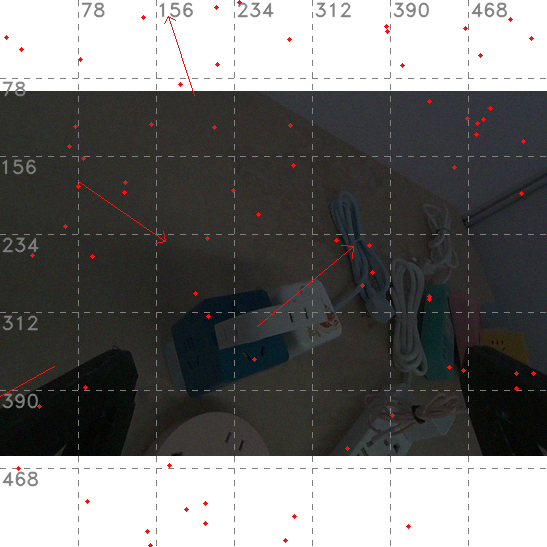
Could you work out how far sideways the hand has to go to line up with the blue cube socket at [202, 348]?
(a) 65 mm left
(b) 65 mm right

(a)

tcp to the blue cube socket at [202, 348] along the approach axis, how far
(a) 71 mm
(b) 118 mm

(b)

